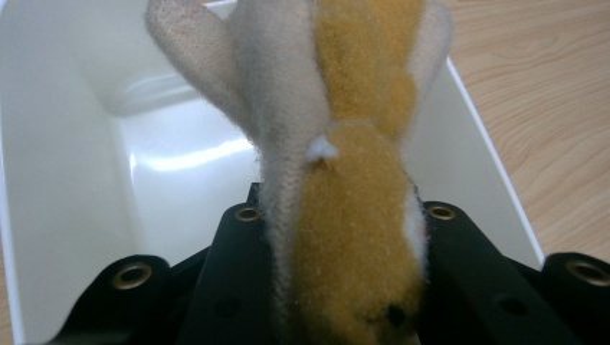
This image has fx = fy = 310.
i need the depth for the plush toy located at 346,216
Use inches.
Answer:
2.6
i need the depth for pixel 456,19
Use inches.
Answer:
11.5
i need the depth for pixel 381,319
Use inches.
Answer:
2.4
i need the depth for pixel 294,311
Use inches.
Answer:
2.6
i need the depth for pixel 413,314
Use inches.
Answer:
2.5
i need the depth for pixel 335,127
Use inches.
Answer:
3.0
